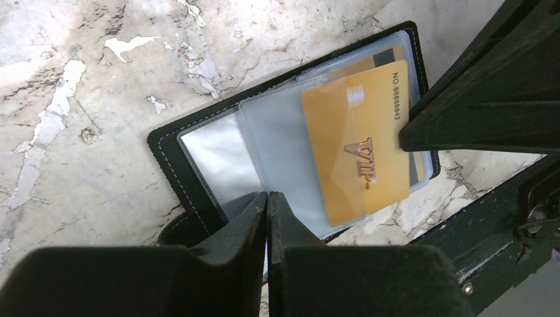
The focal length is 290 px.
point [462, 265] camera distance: 25cm
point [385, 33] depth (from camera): 16cm
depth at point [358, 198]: 16cm
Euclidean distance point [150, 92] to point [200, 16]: 4cm
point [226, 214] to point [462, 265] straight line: 22cm
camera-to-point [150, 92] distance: 12cm
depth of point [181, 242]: 14cm
